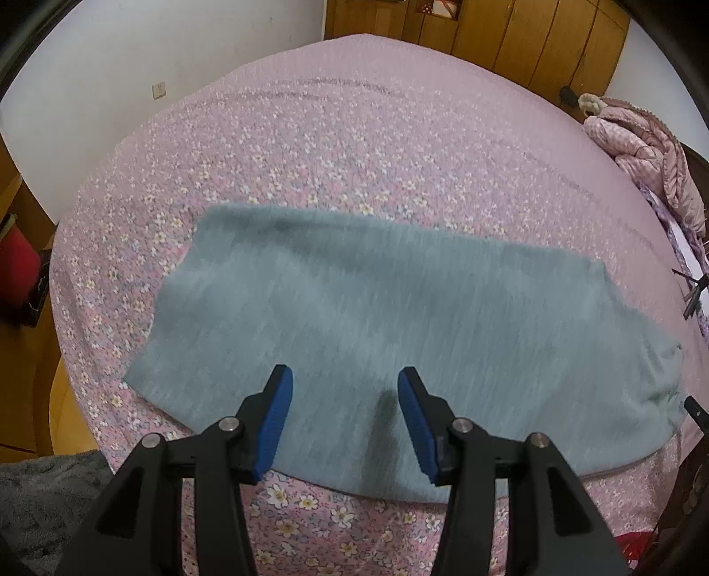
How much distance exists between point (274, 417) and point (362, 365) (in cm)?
5.7

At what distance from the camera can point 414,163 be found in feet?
0.70

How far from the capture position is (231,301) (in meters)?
0.14

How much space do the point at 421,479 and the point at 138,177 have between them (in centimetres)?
32.4

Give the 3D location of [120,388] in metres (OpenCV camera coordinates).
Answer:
(-0.143, 0.056, 0.124)

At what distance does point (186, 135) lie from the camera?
22.1 centimetres

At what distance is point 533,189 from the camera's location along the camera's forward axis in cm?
23.2

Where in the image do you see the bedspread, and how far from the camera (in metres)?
(354,146), 0.217 metres

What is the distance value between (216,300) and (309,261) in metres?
0.06

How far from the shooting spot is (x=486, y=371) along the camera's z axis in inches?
5.32

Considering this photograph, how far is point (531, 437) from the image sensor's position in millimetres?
61

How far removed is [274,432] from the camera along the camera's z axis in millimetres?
85

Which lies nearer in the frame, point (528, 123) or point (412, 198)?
point (412, 198)

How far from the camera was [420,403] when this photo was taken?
8.8 cm

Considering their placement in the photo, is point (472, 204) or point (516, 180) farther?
point (516, 180)

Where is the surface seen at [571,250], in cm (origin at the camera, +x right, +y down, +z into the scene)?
(22.8, -5.2, 19.5)

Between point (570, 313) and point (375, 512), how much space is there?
18.8cm

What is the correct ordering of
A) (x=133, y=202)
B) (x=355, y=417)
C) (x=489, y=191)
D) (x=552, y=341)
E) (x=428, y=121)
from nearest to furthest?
(x=355, y=417)
(x=552, y=341)
(x=133, y=202)
(x=489, y=191)
(x=428, y=121)
